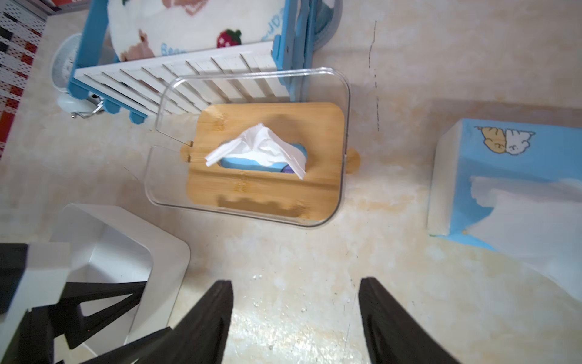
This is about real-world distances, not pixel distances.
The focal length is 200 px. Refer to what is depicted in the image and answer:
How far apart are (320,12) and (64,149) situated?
526 millimetres

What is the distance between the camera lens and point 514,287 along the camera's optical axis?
195 mm

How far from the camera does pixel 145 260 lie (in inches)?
12.09

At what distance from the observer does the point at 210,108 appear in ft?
0.798

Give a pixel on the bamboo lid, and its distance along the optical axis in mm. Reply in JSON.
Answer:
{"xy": [267, 191], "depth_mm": 203}

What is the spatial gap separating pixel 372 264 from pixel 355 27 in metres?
0.290

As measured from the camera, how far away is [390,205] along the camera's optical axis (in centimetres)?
23.4

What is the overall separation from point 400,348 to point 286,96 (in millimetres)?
210

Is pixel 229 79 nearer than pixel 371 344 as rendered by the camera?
No

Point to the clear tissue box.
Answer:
[159,189]

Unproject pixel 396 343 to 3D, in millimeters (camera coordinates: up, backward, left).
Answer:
(-52, -68, -35)

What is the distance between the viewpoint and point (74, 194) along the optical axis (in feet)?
1.214

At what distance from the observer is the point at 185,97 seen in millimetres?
291

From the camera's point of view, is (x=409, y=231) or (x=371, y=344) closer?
(x=371, y=344)

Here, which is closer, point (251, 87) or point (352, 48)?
point (251, 87)

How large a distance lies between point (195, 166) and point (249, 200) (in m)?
0.080

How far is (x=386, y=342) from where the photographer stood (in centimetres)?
7.3

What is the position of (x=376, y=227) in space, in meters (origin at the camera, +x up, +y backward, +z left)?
(-0.052, -0.234, -0.096)

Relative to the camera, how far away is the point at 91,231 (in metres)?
0.321
